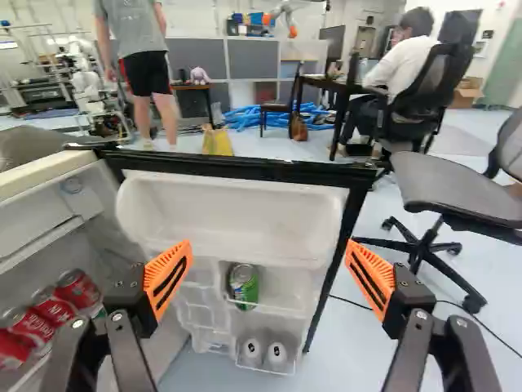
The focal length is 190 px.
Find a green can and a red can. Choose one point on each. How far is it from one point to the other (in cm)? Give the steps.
Green can: pixel (243, 282), depth ≈ 42.7 cm
Red can: pixel (77, 289), depth ≈ 46.3 cm
Offset in the image plane ≈ 42.0 cm
Depth offset = 46.3 − 42.7 = 3.6 cm
Total distance = √(offset in the image plane² + depth offset²) = √(42.0² + 3.6²) = 42.2 cm
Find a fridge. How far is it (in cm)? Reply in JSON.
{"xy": [96, 210], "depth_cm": 44.9}
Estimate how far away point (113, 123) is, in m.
2.368
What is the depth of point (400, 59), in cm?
131.3
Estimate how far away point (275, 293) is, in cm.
46.4
